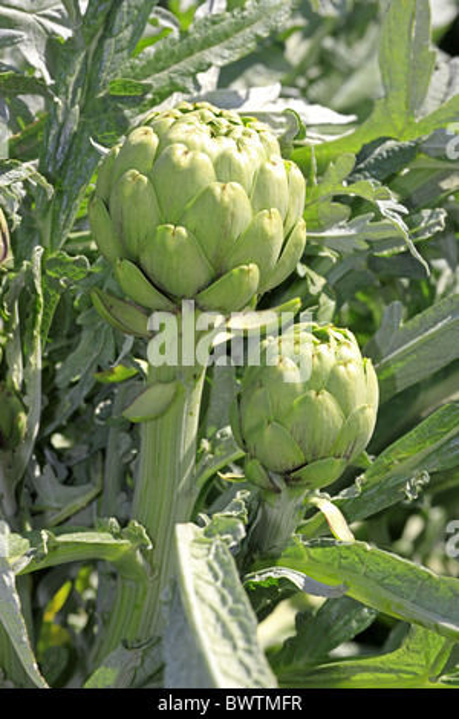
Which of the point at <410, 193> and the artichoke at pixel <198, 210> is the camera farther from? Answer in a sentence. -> Depth comparison of the point at <410, 193> and the artichoke at pixel <198, 210>: the farther is the point at <410, 193>.
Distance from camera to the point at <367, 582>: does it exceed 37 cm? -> yep
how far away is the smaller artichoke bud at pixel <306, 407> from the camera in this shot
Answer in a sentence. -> In this image, the depth of the smaller artichoke bud at pixel <306, 407> is roughly 68.1 cm.
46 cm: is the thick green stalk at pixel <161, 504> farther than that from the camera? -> yep
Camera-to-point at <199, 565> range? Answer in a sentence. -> Relative to the camera, the point at <199, 565> sits at a depth of 63.9 cm.
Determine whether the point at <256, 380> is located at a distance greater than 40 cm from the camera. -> yep
